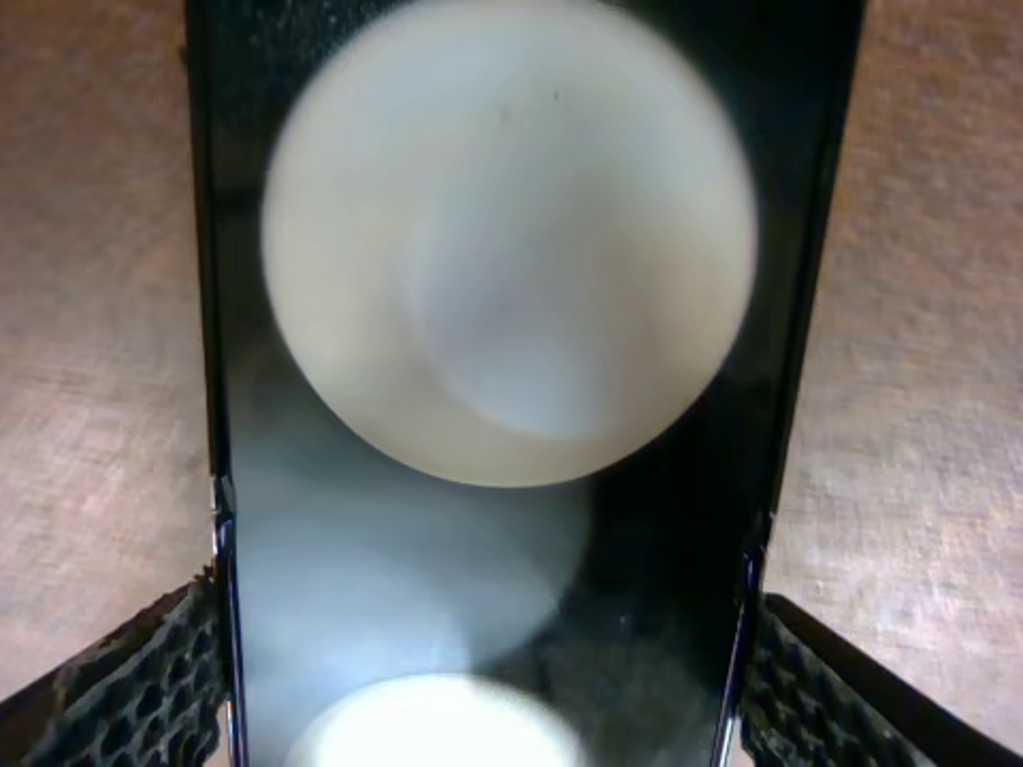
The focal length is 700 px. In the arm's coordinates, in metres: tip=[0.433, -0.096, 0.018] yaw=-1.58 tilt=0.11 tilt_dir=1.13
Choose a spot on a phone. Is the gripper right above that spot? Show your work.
Phone: at (563, 614)
Spot straight below the gripper: (491, 611)
Error right in the picture ≈ 0.010 m
Error up in the picture ≈ -0.001 m
Picture right, in the arm's axes = (cos(yaw), sin(yaw)) = (cos(-1.58), sin(-1.58)) = (-0.009, -1.000)
Picture up, in the arm's axes = (-sin(yaw), cos(yaw)) = (1.000, -0.009)
Move = error right × picture right + error up × picture up = 0.010 × (-0.009, -1.000) + (-0.001) × (1.000, -0.009) = (-0.001, -0.010) m
Goal = tip + move = (0.433, -0.096) + (-0.001, -0.010) = (0.432, -0.106) m
Length of the move = √((-0.001)² + (-0.010)²) = 0.010 m
Lined up (within 0.02 m)? 0.010 < 0.02, so yes
